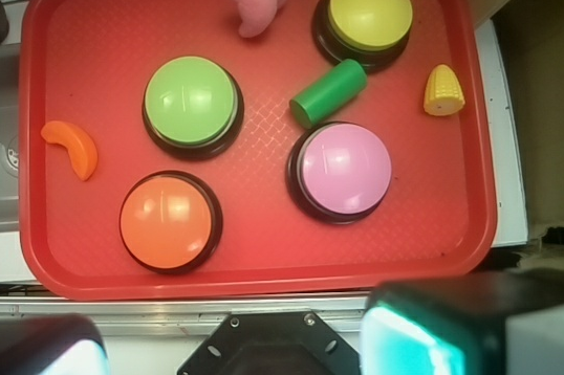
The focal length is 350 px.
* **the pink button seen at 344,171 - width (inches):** 2.9
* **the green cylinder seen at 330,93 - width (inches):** 1.2
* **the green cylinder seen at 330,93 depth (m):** 0.280
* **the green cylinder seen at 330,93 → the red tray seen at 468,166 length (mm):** 144
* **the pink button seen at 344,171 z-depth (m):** 0.274
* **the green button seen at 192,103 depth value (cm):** 27.5
